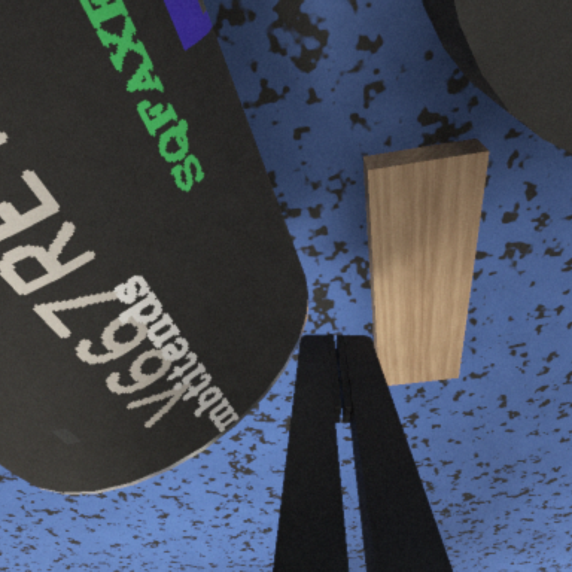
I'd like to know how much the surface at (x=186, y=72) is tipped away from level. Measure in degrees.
~72 deg.
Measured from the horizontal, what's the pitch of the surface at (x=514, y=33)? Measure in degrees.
~0 deg.
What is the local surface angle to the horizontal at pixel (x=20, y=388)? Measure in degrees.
~8 deg.
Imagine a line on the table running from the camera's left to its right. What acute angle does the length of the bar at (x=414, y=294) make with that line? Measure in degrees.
~80 deg.
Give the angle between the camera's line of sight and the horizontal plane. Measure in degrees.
~51 deg.
